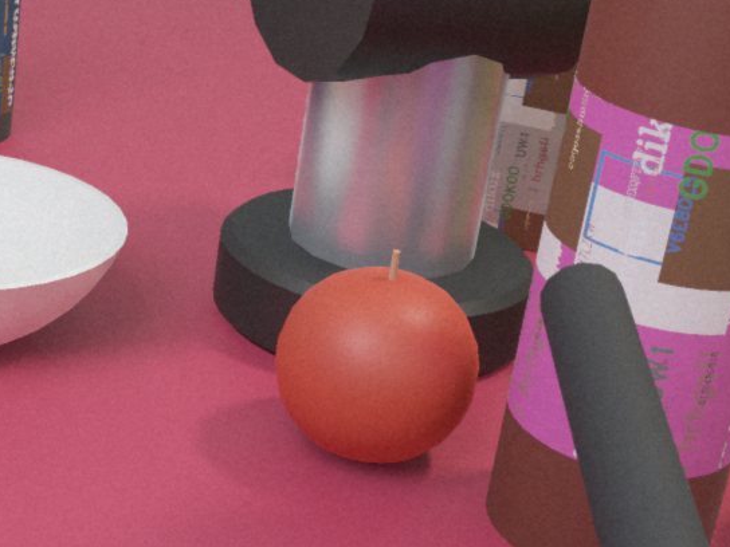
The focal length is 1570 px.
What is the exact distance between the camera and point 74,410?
543 millimetres

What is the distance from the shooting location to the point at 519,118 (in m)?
0.734

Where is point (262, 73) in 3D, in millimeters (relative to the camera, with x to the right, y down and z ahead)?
(-64, -125, 974)

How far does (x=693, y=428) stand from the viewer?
473 millimetres

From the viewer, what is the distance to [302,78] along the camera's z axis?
57.8 centimetres

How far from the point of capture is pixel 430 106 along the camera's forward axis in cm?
58.1

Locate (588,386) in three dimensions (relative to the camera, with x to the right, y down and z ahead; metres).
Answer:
(0.051, 0.026, 0.358)

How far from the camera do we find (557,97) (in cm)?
72.6

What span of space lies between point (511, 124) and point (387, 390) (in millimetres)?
261

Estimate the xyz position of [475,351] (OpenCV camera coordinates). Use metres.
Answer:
(0.038, 0.027, 0.531)

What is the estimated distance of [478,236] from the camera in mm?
663

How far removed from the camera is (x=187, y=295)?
0.647 metres

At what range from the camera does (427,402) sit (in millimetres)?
511
